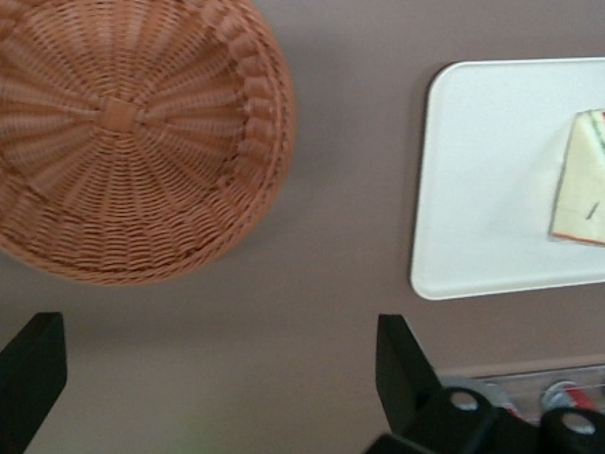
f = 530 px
Query: how far do I still have to push forward to be even with the basket at pixel (107, 96)
a. 30.9 centimeters b. 63.0 centimeters c. 128.3 centimeters d. 15.2 centimeters
Result: a
Query: Is the basket at pixel (107, 96) leftward or rightward of the gripper?
a. left b. right
Result: a
Query: Vertical offset of the basket at pixel (107, 96) w.r.t. gripper axis, gripper frame.
a. up: 5.0 centimeters b. down: 5.0 centimeters
Result: a
